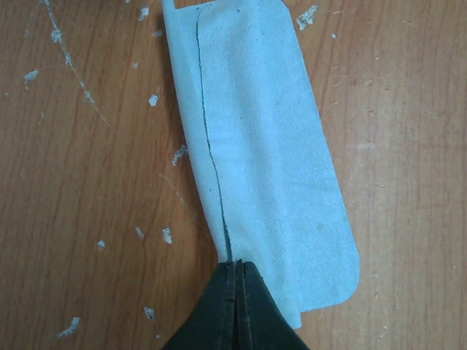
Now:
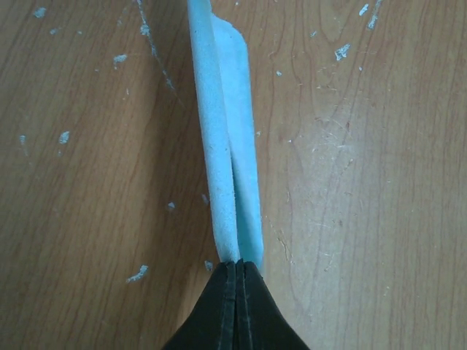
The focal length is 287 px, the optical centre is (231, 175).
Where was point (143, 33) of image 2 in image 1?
[54, 40]
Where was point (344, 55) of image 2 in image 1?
[310, 21]
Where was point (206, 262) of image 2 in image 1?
[146, 309]
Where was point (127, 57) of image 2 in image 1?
[39, 72]
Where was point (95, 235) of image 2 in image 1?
[20, 286]
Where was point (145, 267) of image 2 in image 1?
[77, 319]
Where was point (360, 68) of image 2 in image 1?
[333, 36]
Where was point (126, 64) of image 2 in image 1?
[38, 81]
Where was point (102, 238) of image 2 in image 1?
[28, 288]
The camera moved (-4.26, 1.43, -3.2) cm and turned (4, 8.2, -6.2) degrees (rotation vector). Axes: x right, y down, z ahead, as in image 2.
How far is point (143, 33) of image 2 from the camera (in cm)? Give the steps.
Match in image 1: (54, 40)
Lens distortion: small
Corrected for the turn = (54, 40) rotated by (-4, -8.2, 6.2) degrees = (15, 30)
Shift in x = 15 − 143 = -128 px
Pixels from centre = 15 − 231 = -216 px
Depth = (focal length × move right − pixels from centre × move ahead) ÷ shift = (287 × (-4.26) − (-216) × (-3.2)) ÷ (-128) = (-1222.62 − 691.2) ÷ (-128) = -1913.82 ÷ (-128) = 15.0 cm
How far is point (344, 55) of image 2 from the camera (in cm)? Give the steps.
Match in image 1: (310, 21)
Lens distortion: small
Corrected for the turn = (310, 21) rotated by (-4, -8.2, 6.2) degrees = (279, 57)
Shift in x = 279 − 344 = -65 px
Pixels from centre = 279 − 231 = 48 px
Depth = (focal length × move right − pixels from centre × move ahead) ÷ shift = (287 × (-4.26) − 48 × (-3.2)) ÷ (-65) = (-1222.62 − (-153.6)) ÷ (-65) = -1069.02 ÷ (-65) = 16.4 cm
